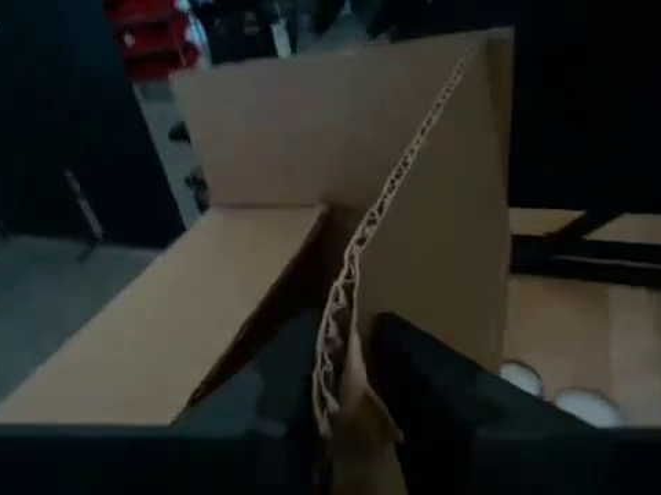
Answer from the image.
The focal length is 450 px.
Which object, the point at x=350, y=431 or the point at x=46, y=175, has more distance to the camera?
point at x=46, y=175
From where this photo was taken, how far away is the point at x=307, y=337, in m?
0.09
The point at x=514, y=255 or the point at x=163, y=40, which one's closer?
point at x=514, y=255
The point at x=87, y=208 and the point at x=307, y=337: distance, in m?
2.38
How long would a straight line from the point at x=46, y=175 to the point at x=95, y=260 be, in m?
0.48
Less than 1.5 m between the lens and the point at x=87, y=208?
No.
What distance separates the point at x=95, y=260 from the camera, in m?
2.25
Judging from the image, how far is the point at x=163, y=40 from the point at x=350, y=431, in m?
4.61
